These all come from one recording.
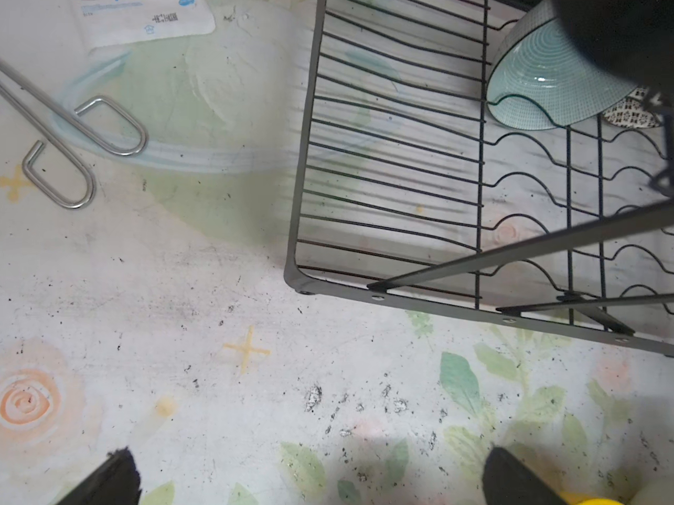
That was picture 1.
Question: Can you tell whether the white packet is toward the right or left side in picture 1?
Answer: left

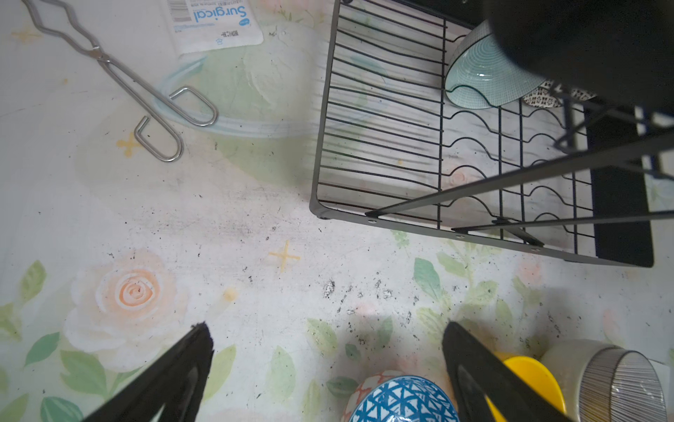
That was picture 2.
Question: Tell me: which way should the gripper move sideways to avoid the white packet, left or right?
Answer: right

